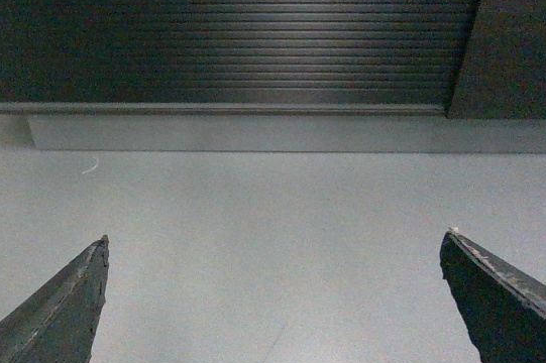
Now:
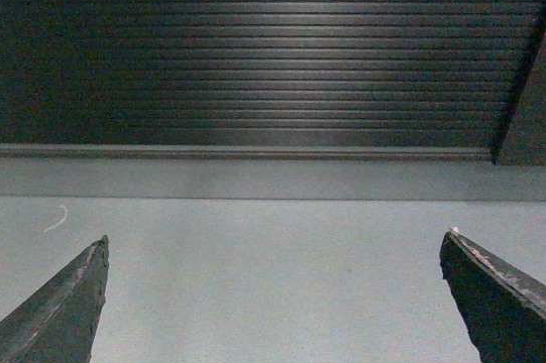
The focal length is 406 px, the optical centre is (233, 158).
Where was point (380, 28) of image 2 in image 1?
[351, 5]
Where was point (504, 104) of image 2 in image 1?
[451, 67]
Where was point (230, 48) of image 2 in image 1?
[234, 21]
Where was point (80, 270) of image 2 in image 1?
on the gripper
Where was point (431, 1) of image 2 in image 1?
out of view
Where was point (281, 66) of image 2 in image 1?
[274, 35]
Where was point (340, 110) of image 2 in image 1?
[321, 72]
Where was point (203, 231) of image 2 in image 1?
[210, 177]
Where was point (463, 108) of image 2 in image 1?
[419, 70]
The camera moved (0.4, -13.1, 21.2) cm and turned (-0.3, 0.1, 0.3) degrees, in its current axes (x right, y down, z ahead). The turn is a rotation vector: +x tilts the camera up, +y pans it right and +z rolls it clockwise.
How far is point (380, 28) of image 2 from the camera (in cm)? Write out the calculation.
Match in image 1: (351, 5)
Lens distortion: small
Without the rotation = (351, 5) rotated by (0.3, -0.1, -0.3) degrees = (350, 2)
Shift in x = 350 - 380 = -30 px
Pixels from centre = 350 - 233 = 117 px
Depth = (focal length · move right - pixels from centre · move ahead) / shift = (406 · 0.4 - 117 · 21.2) / (-30) = (162.4 - 2480.4) / (-30) = -2318 / (-30) = 77.3 cm
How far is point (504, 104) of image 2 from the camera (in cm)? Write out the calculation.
Match in image 1: (451, 67)
Lens distortion: small
Without the rotation = (451, 67) rotated by (0.3, -0.1, -0.3) degrees = (450, 64)
Shift in x = 450 - 504 = -54 px
Pixels from centre = 450 - 233 = 217 px
Depth = (focal length · move right - pixels from centre · move ahead) / shift = (406 · 0.4 - 217 · 21.2) / (-54) = (162.4 - 4600.4) / (-54) = -4438 / (-54) = 82.2 cm
